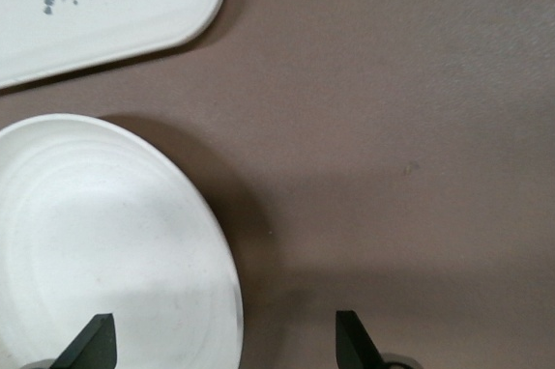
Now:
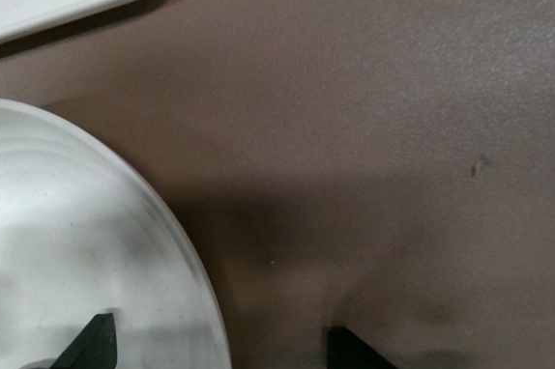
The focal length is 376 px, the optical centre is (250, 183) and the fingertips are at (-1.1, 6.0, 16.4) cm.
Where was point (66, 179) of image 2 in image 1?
[120, 171]
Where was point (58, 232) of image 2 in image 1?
[113, 209]
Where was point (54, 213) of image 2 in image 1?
[111, 196]
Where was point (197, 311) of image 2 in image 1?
[216, 266]
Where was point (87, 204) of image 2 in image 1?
[136, 189]
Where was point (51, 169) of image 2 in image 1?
[109, 163]
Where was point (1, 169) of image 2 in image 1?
[70, 162]
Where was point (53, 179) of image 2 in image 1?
[111, 170]
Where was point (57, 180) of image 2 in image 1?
[113, 171]
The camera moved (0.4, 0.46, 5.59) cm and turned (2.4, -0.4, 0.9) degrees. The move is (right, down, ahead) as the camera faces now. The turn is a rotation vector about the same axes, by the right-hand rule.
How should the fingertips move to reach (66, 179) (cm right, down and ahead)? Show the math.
Match in image 1: (120, 171)
Lens distortion: small
With the camera's turn undone = (120, 171) rotated by (-2.4, 0.4, -0.9) degrees = (123, 189)
Parallax in x = 123 - 66 = 57 px
Pixels from centre = 123 - 250 = -127 px
Depth = (focal length * move right - pixels from centre * move ahead) / parallax = (376 * 0.4 - (-127) * 5.59) / 57 = (150.4 - (-709.93)) / 57 = 860.33 / 57 = 15.1 cm
Right of the camera = (x - centre x) * depth / focal length = (66 - 250) * 15.1 / 376 = -7.4 cm
Down from the camera = (y - centre y) * depth / focal length = (179 - 183) * 15.1 / 376 = -0.2 cm
Offset = (right, down, depth) - fingertips = (-7.4, -0.2, 15.1) - (-1.1, 6.0, 16.4) = (-6.3, -6.2, -1.3) cm
Is that point where the fingertips would close? no
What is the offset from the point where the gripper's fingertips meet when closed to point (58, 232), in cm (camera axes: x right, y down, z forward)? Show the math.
Match in image 1: (113, 209)
Lens distortion: small
With the camera's turn undone = (113, 209) rotated by (-2.4, 0.4, -0.9) degrees = (116, 227)
Parallax in x = 116 - 58 = 58 px
Pixels from centre = 116 - 250 = -134 px
Depth = (focal length * move right - pixels from centre * move ahead) / parallax = (376 * 0.4 - (-134) * 5.59) / 58 = (150.4 - (-749.06)) / 58 = 899.46 / 58 = 15.5 cm
Right of the camera = (x - centre x) * depth / focal length = (58 - 250) * 15.5 / 376 = -7.9 cm
Down from the camera = (y - centre y) * depth / focal length = (232 - 183) * 15.5 / 376 = 2.0 cm
Offset = (right, down, depth) - fingertips = (-7.9, 2.0, 15.5) - (-1.1, 6.0, 16.4) = (-6.8, -4.0, -0.9) cm
Is that point where the fingertips would close? no
